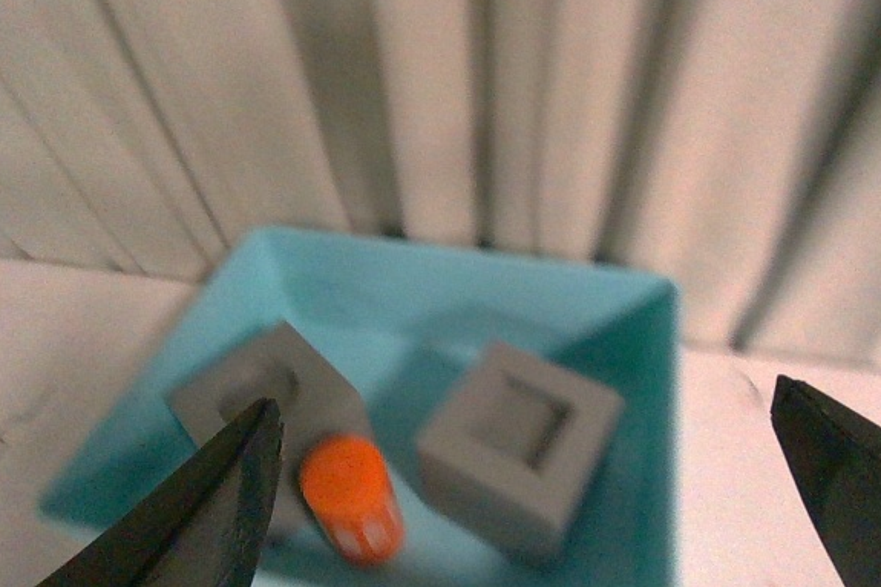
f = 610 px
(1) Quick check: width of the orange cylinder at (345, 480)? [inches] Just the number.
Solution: 1.7
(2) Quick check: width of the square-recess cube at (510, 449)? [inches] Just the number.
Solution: 3.6
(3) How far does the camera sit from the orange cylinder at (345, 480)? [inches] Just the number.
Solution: 12.8
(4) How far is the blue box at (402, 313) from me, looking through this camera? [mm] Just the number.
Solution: 480
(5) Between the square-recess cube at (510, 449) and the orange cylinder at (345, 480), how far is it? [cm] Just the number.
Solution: 9.2
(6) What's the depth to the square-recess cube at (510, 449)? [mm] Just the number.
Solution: 340
